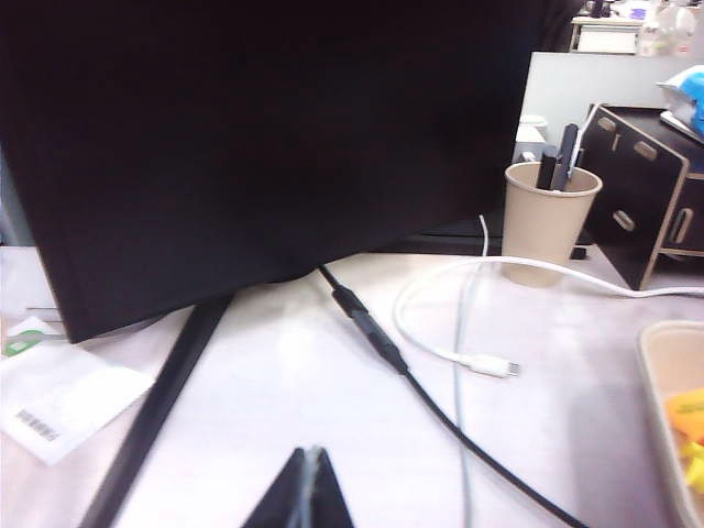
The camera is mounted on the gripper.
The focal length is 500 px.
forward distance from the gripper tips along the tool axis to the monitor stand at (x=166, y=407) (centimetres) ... 16.2
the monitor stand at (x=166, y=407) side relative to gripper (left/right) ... left
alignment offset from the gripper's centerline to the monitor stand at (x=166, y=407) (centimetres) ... left: 11.2, down: 14.7
